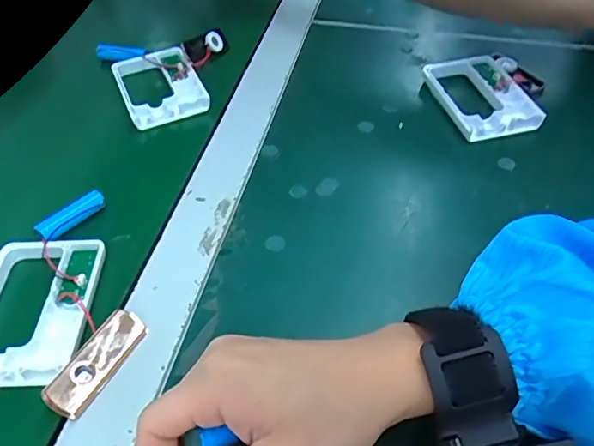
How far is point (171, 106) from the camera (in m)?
0.464
